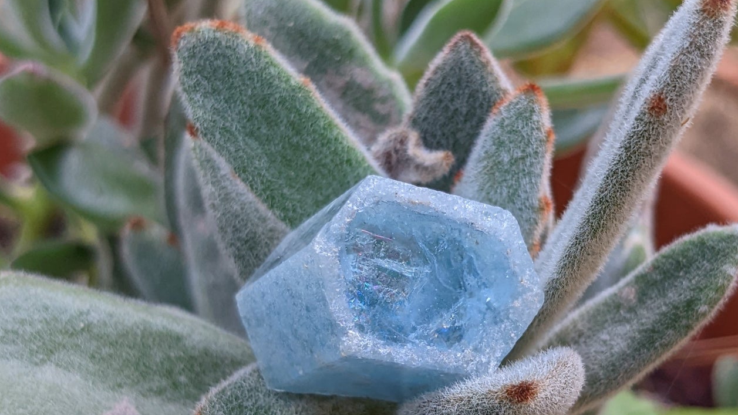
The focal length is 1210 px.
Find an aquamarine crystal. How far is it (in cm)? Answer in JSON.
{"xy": [390, 293], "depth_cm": 10.2}
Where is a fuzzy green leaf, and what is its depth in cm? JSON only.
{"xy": [632, 148], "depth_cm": 10.0}
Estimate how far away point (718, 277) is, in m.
0.112
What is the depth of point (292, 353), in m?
0.105
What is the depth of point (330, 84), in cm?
13.5
